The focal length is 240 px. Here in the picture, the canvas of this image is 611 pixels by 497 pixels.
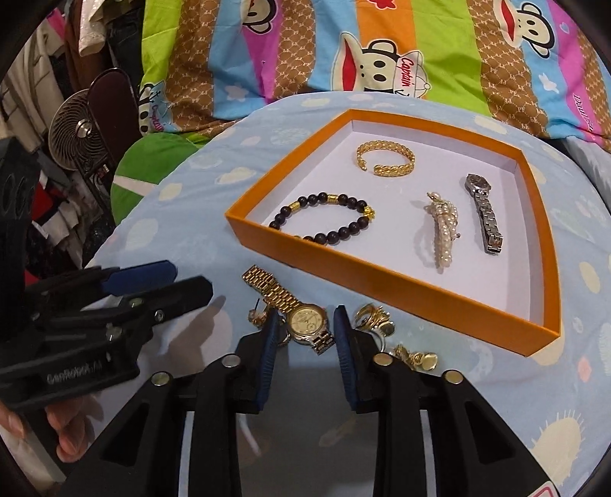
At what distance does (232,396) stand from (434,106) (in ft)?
1.530

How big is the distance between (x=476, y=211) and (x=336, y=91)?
43.7 centimetres

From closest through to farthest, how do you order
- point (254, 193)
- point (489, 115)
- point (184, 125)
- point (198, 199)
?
point (254, 193)
point (198, 199)
point (489, 115)
point (184, 125)

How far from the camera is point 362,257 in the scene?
14.6 centimetres

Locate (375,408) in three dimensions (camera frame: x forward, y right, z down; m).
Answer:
(0.064, 0.023, 0.053)

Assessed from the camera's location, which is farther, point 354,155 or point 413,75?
point 413,75

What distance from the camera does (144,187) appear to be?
1.439 feet

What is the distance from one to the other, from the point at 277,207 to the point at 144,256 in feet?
0.441

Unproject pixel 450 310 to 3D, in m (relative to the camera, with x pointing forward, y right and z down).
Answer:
(0.094, 0.068, 0.028)

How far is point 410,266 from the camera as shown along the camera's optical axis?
0.136m

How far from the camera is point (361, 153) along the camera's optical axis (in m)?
0.224

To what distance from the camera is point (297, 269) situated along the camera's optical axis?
0.149m

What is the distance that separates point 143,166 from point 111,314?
0.509 metres

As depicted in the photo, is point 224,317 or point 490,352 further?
point 224,317

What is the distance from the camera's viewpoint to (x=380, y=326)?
11.4 centimetres

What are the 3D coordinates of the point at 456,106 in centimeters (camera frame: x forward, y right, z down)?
(35.2, 30.8, -29.6)

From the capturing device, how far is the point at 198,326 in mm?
134

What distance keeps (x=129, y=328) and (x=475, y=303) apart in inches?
5.64

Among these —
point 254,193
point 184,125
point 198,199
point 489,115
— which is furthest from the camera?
point 184,125

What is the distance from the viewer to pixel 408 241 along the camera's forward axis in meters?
0.148

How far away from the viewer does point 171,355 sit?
123 millimetres

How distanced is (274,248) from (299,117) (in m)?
0.272

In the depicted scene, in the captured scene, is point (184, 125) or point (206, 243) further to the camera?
point (184, 125)
